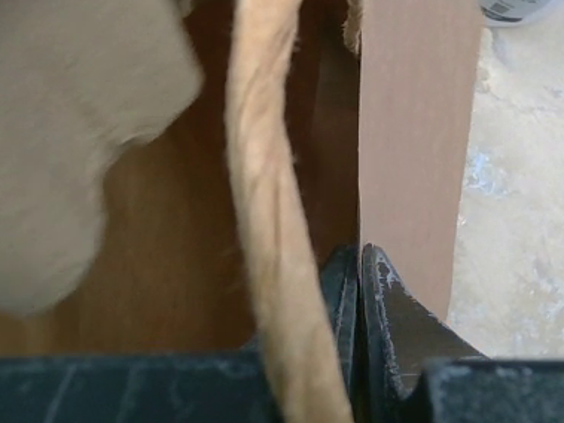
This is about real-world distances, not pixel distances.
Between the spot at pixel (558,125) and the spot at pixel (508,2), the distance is 13.2 centimetres.
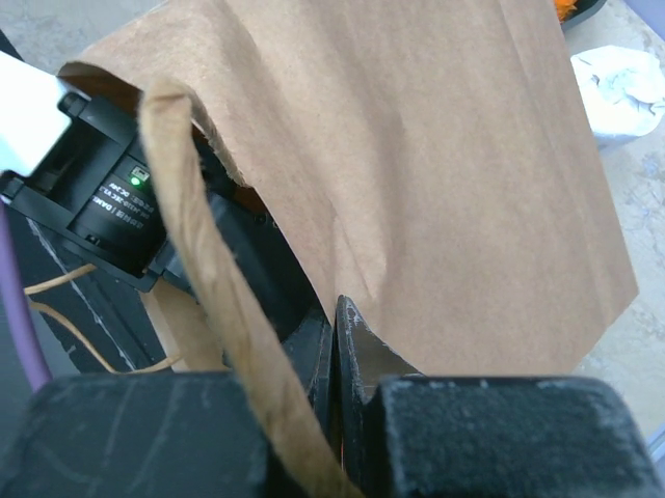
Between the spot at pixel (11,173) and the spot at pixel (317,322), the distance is 16.9 centimetres.
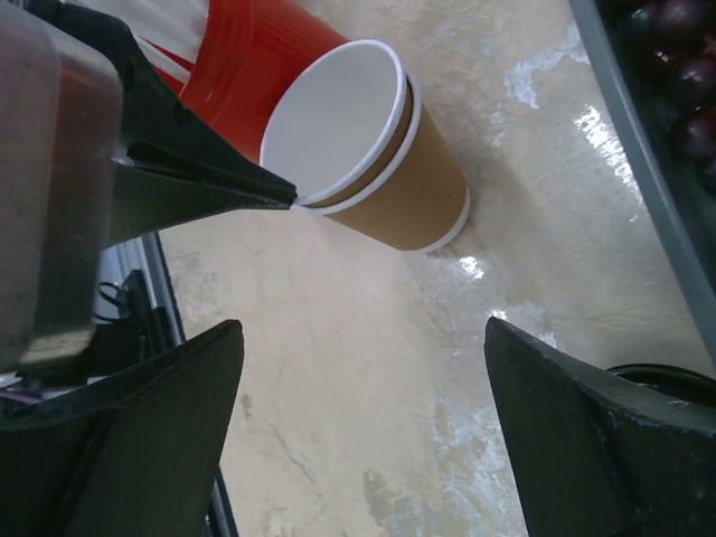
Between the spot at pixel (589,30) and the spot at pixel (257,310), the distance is 33.2 centimetres.
